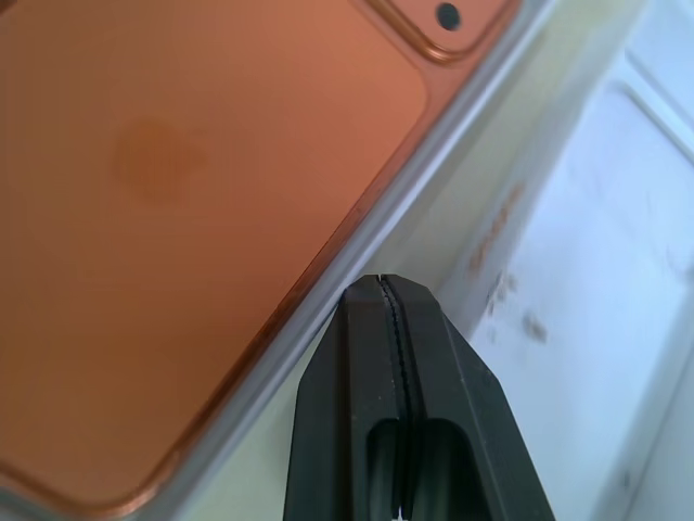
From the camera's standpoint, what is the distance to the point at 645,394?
12.4 centimetres

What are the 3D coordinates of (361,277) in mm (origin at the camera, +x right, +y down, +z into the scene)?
(4, 3, 85)

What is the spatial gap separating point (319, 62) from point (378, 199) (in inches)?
1.33

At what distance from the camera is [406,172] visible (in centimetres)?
9.9

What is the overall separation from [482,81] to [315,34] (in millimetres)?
43

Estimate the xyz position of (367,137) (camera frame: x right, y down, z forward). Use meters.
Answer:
(0.006, -0.028, 0.097)

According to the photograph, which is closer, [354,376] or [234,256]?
[354,376]

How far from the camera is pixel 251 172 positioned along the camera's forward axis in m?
0.089

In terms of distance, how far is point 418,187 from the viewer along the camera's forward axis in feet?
0.327

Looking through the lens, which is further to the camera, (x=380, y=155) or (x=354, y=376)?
(x=380, y=155)

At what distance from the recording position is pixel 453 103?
0.341 ft

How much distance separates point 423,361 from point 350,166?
4.9cm

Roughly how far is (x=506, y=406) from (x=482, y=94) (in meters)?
0.078

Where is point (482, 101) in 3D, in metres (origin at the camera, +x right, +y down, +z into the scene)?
(0.035, -0.040, 0.107)

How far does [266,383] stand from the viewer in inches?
3.34

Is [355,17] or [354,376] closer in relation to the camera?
[354,376]

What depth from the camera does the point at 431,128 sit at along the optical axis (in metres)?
0.102

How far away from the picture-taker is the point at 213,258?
8.5 cm

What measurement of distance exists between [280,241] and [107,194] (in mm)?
34

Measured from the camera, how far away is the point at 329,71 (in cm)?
9.7
